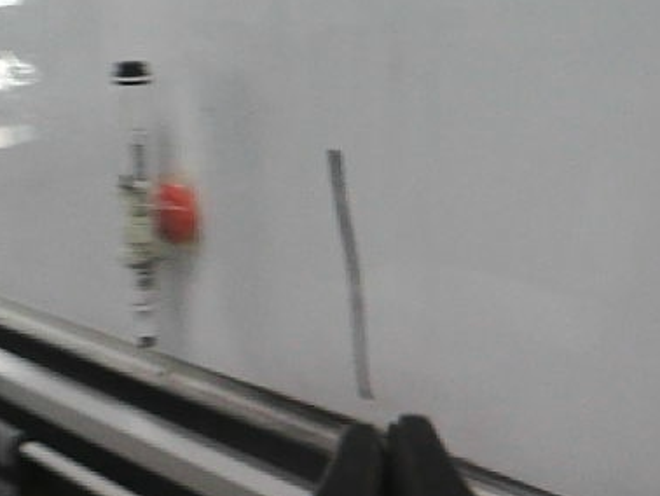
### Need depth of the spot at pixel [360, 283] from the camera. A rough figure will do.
Close to 34 cm.

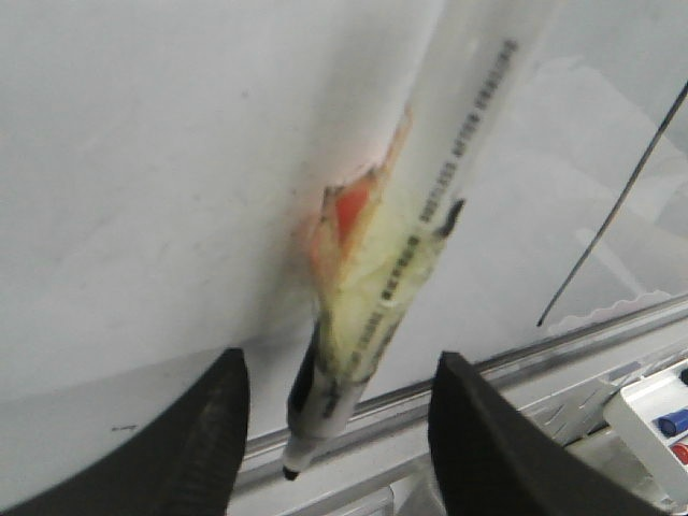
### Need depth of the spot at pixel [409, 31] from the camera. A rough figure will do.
Close to 9 cm.

